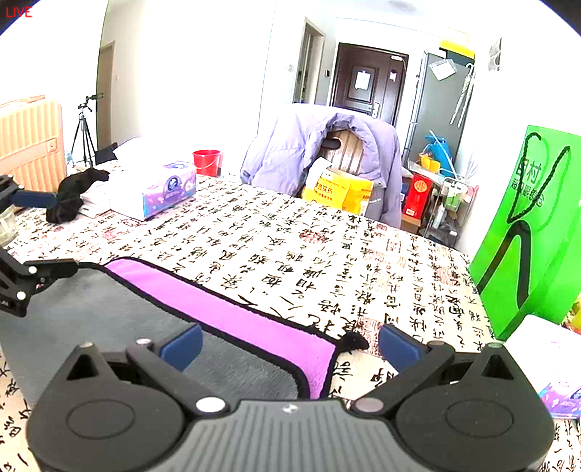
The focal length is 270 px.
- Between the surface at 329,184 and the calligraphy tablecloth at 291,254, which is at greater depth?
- The surface at 329,184 is further away.
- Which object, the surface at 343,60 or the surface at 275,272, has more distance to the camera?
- The surface at 343,60 is further away.
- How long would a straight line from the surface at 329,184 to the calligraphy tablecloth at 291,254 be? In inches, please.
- Just about 14.6 in.
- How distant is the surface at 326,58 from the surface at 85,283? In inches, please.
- Best guess: 177.9 in.
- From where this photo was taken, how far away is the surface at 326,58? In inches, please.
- Estimated at 130.5 in.
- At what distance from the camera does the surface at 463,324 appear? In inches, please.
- 10.9 in, roughly.
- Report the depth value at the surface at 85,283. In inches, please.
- It's about 9.1 in away.
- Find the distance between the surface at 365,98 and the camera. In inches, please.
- Roughly 148.9 in from the viewpoint.
